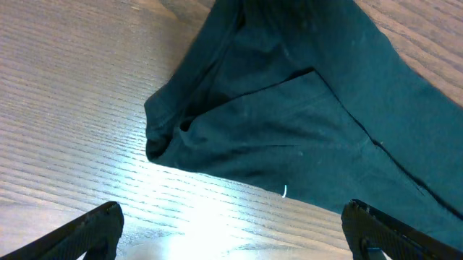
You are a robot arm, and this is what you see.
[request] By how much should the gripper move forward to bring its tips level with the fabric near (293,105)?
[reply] 5.0in
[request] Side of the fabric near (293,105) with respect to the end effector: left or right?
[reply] right
